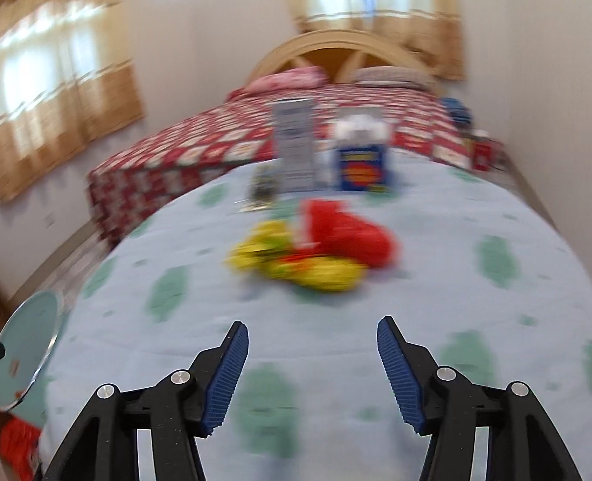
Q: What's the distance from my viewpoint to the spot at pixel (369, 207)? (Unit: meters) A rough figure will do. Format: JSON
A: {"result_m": 0.31}
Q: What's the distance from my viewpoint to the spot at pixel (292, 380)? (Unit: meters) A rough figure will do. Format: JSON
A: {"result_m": 0.16}
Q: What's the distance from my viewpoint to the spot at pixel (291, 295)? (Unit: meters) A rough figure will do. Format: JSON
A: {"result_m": 0.22}
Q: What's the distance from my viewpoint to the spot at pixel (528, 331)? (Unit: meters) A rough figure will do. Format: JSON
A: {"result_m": 0.14}
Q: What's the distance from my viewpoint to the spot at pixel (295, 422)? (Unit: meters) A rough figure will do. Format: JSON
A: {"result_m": 0.14}
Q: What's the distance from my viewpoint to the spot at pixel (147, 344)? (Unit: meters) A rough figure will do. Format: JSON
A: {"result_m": 0.20}
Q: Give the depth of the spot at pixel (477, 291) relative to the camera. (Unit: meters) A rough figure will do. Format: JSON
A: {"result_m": 0.19}
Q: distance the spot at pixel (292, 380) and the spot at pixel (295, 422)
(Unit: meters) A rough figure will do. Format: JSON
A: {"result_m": 0.03}
